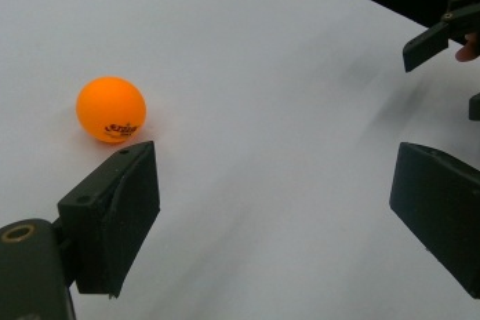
- true width of the ball: 3.9 centimetres
- depth to the ball: 17.1 centimetres
